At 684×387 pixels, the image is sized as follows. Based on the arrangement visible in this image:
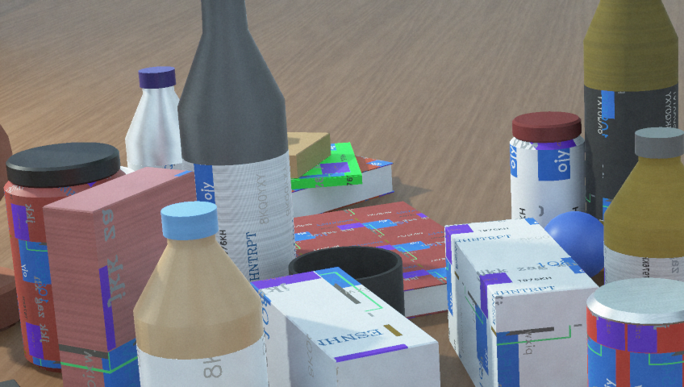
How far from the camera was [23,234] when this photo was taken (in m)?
1.022

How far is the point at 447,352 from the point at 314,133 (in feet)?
1.557

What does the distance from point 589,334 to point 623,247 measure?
136 mm

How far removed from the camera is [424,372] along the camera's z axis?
31.59 inches

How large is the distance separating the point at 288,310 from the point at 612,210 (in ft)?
0.707

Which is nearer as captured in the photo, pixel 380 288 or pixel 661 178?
pixel 661 178

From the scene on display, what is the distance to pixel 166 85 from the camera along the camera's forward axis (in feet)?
3.884

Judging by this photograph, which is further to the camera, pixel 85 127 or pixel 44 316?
pixel 85 127

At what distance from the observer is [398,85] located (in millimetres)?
2031

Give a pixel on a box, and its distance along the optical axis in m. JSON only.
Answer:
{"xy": [516, 305], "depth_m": 0.890}

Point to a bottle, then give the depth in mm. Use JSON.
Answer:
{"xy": [198, 310], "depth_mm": 761}

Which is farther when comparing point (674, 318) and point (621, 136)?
point (621, 136)

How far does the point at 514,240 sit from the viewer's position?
995 millimetres

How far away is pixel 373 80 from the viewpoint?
2078 mm

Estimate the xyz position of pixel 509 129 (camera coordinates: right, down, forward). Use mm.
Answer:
(199, -76, 1722)

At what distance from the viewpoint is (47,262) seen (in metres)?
1.020

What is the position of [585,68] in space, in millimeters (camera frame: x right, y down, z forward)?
(199, -102, 1183)

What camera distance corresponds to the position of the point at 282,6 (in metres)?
2.912

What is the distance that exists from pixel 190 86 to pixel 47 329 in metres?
0.204
